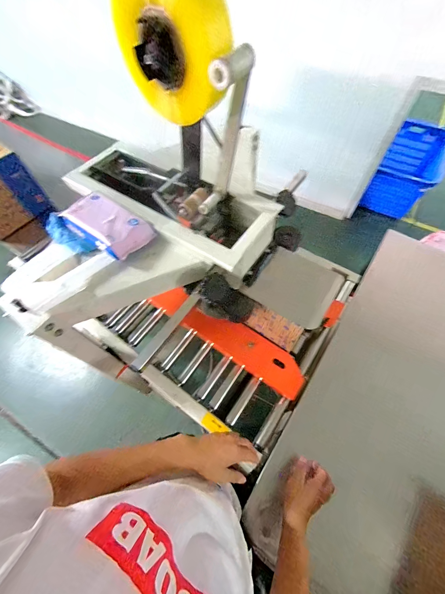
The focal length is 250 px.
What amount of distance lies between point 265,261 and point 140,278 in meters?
0.292

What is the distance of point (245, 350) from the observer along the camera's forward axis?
75.0 centimetres

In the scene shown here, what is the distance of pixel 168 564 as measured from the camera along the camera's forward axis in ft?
0.832

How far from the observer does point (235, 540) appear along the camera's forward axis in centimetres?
41.3

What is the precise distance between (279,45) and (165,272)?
1.877 metres

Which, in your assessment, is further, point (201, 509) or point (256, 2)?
point (256, 2)

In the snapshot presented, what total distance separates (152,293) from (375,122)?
67.46 inches

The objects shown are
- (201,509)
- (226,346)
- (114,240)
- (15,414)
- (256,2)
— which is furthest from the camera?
(256,2)

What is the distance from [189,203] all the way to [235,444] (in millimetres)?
498

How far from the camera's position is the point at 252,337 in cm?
72.8

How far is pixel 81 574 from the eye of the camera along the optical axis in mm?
195

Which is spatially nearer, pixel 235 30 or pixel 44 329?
pixel 44 329

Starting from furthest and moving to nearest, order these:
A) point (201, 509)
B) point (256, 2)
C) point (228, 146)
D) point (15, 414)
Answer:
1. point (256, 2)
2. point (15, 414)
3. point (228, 146)
4. point (201, 509)

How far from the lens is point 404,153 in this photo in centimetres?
188.3

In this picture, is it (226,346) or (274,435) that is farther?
(226,346)

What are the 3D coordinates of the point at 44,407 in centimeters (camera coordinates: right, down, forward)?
(-94.9, 58.5, 133.4)

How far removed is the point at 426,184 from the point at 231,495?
6.988 feet

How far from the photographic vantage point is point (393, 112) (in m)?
1.380

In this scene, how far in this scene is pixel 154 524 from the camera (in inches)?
10.61

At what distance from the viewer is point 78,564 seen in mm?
200

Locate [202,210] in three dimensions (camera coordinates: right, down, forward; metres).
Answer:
(-0.042, -0.183, 0.531)

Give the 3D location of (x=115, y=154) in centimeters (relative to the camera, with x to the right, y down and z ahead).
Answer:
(-28.8, -38.3, 67.4)

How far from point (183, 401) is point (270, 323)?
0.344 meters
